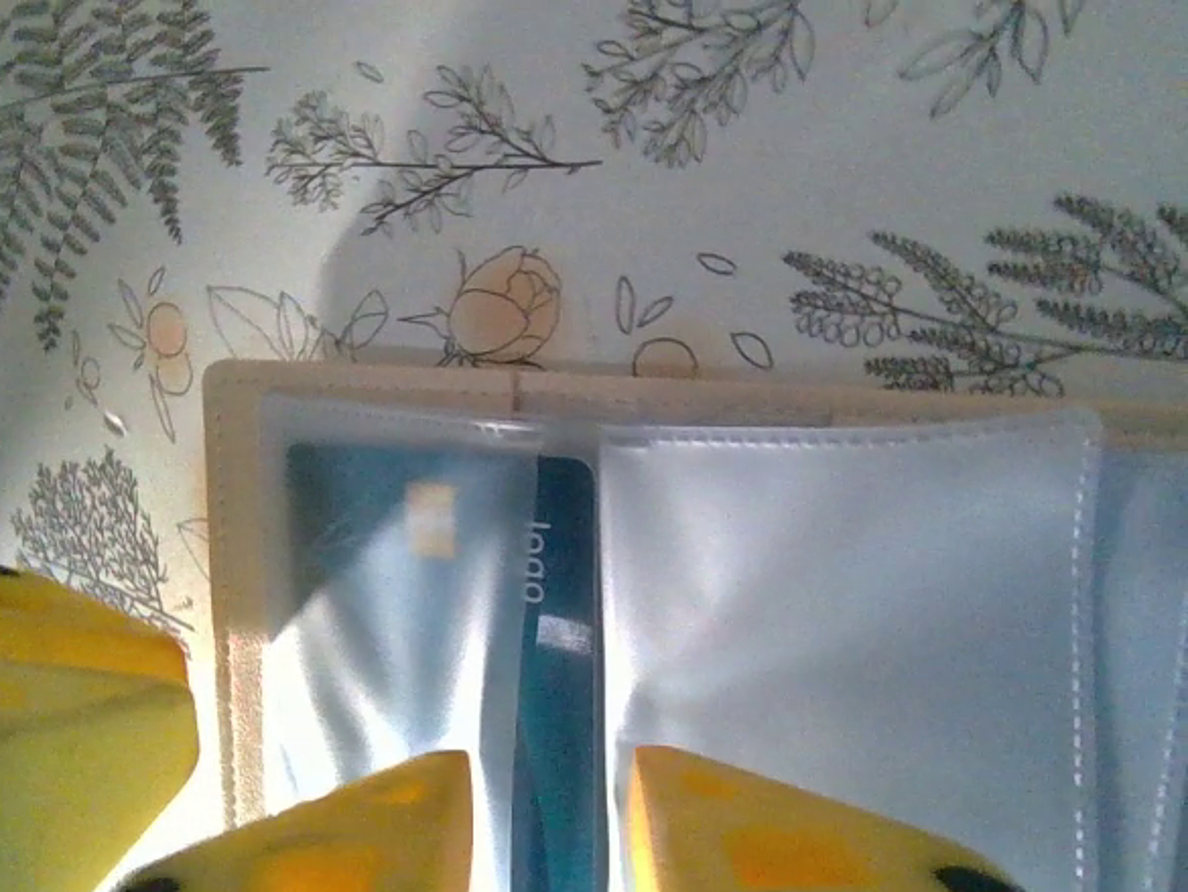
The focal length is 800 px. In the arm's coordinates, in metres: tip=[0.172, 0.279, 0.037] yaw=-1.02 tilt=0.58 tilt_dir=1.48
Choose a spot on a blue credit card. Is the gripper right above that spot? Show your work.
Blue credit card: pixel (559, 783)
Where the gripper would land: (612, 734)
Gap right in the image ≈ -0.008 m
Gap up in the image ≈ -0.009 m
Image right, in the arm's axes = (cos(yaw), sin(yaw)) = (cos(-1.02), sin(-1.02)) = (0.523, -0.852)
Image up, in the arm's axes = (-sin(yaw), cos(yaw)) = (0.852, 0.523)
Move = gap right × image right + gap up × image up = -0.008 × (0.523, -0.852) + (-0.009) × (0.852, 0.523) = (-0.012, 0.002) m
Goal = tip + move = (0.172, 0.279) + (-0.012, 0.002) = (0.160, 0.281) m
Distance to move = √((-0.012)² + 0.002²) = 0.012 m
Lined up (within 0.02 m)? 0.012 < 0.02, so yes
